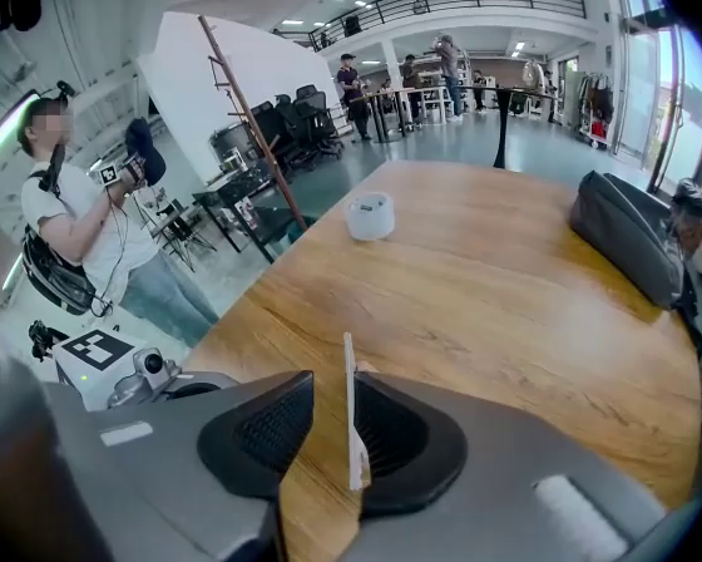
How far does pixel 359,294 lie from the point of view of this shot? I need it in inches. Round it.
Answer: Estimated at 13 inches.
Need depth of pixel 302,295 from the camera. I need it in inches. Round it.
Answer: Somewhere near 14 inches.
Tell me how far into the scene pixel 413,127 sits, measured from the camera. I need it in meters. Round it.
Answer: The camera is 2.79 meters from pixel 413,127.
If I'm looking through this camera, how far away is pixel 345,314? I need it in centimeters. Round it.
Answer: 30 centimeters or so.
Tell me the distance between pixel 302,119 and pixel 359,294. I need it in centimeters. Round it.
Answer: The distance is about 305 centimeters.
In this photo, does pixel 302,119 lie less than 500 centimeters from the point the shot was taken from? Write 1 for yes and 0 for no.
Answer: 1
